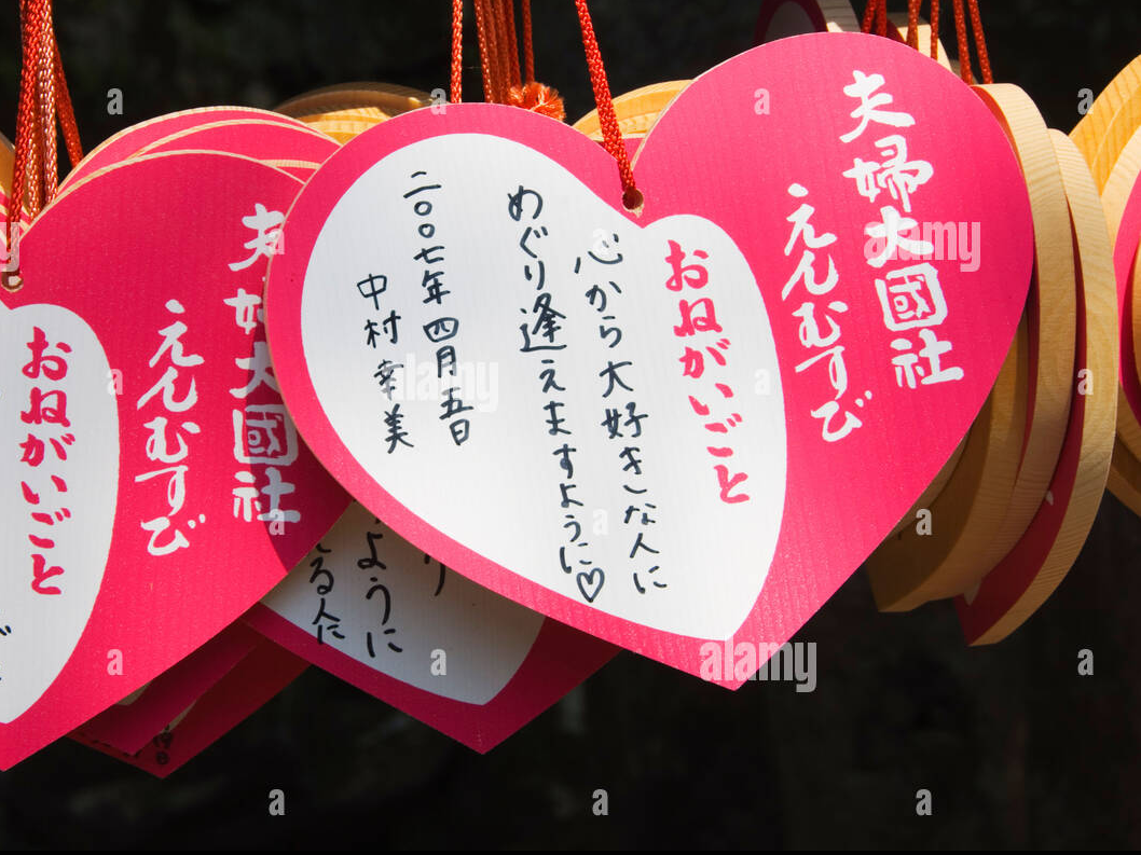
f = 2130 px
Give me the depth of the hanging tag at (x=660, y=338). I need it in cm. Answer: 29.7 centimetres
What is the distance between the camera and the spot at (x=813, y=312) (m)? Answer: 0.298 metres
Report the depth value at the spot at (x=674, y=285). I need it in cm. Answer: 29.8 centimetres
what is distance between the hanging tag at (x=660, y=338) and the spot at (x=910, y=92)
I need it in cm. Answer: 5.0 centimetres
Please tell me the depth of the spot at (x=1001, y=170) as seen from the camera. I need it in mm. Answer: 299 millimetres
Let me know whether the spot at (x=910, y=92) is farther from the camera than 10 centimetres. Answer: yes
